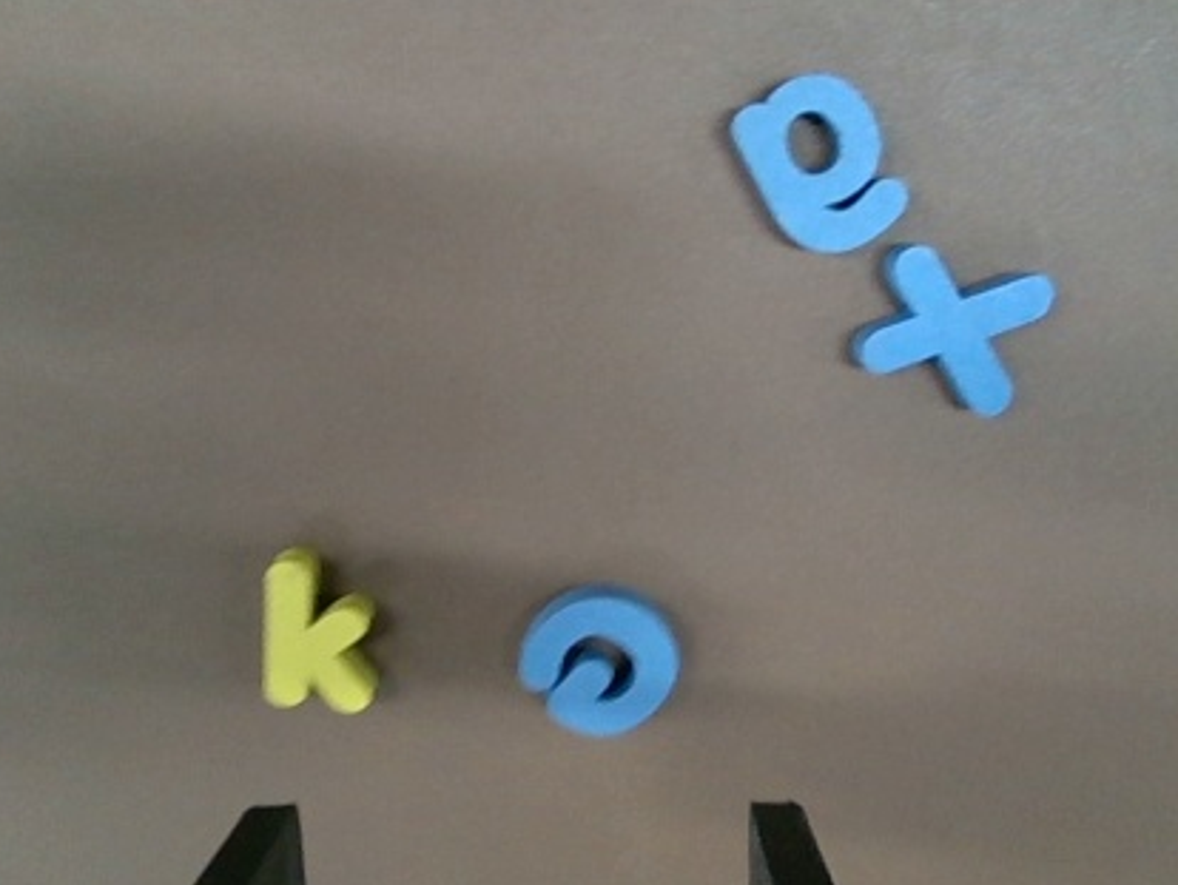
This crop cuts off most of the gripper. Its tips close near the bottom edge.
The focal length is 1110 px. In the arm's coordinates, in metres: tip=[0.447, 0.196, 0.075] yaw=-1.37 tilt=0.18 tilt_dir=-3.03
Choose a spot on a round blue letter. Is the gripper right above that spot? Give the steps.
Round blue letter: pixel (598, 661)
Spot straight below the gripper: (547, 641)
Gap right in the image ≈ 0.010 m
Gap up in the image ≈ -0.005 m
Image right, in the arm's axes = (cos(yaw), sin(yaw)) = (cos(-1.37), sin(-1.37)) = (0.199, -0.980)
Image up, in the arm's axes = (-sin(yaw), cos(yaw)) = (0.980, 0.199)
Move = gap right × image right + gap up × image up = 0.010 × (0.199, -0.980) + (-0.005) × (0.980, 0.199) = (-0.003, -0.011) m
New position = tip + move = (0.447, 0.196) + (-0.003, -0.011) = (0.444, 0.185) m
Distance to move = √((-0.003)² + (-0.011)²) = 0.011 m
Lined up (within 0.02 m)? 0.011 < 0.02, so yes
